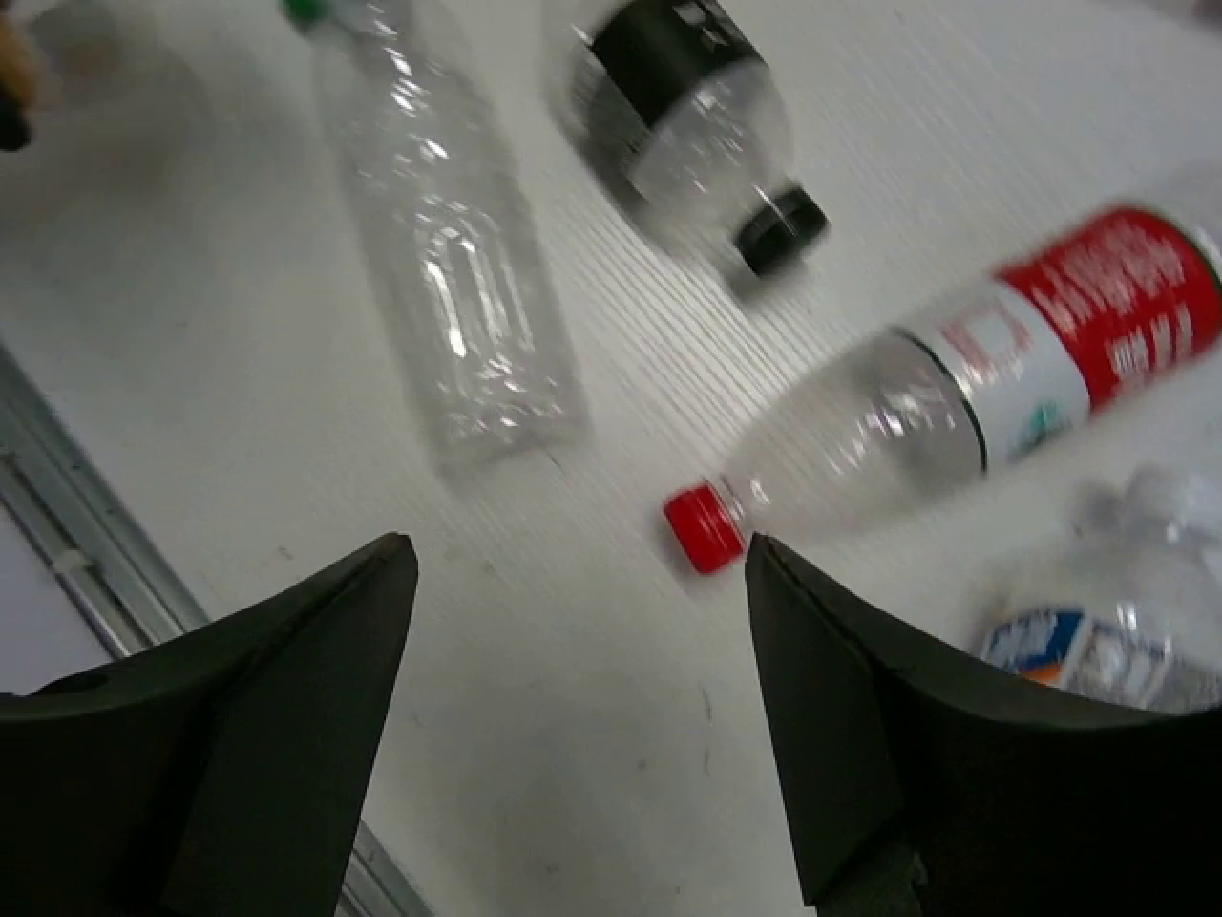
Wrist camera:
where is the white cap at pixel <1169, 495> relative to the red cap at pixel <701, 524> in camera left/right, up/down, forward/back terms? (in centimeters) -> right 16 centimetres, up 1 centimetre and back 1 centimetre
Hey, can you tell me if the red cap at pixel <701, 524> is narrower than 0.8 centimetres? Return a boolean. -> false
